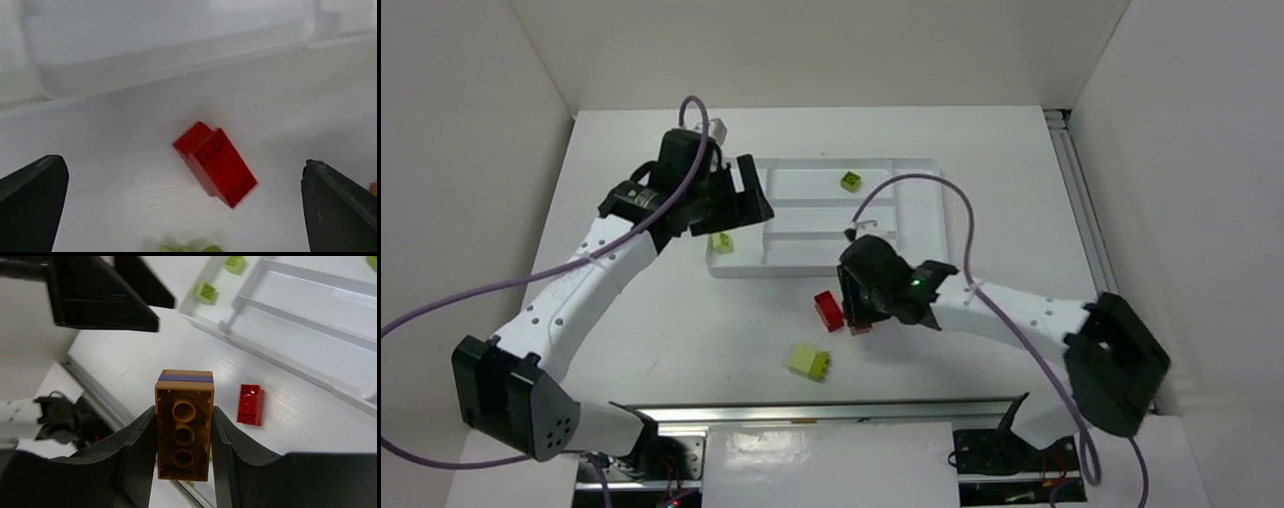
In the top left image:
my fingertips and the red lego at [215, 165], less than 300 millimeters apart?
Yes.
